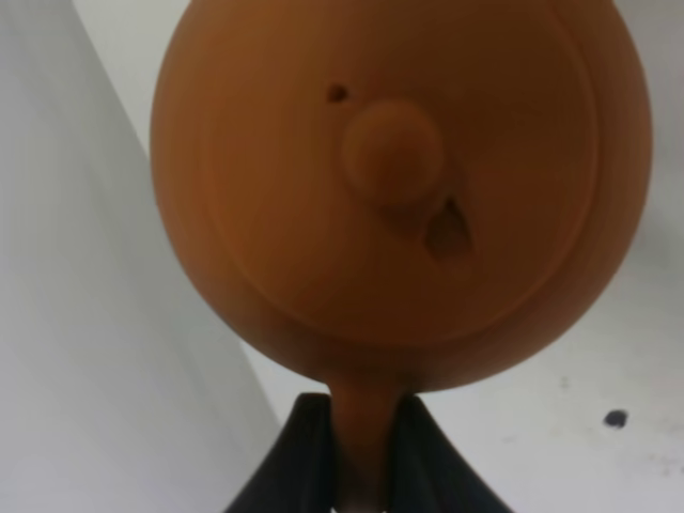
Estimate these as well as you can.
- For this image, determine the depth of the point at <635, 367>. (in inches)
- 7.2 inches
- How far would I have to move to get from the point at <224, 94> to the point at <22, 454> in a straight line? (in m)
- 0.282 metres
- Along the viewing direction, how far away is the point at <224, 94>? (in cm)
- 9.9 centimetres
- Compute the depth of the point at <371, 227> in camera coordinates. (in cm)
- 9.8 centimetres
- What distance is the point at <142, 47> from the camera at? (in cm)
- 26.9 centimetres
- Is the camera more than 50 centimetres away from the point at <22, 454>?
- No
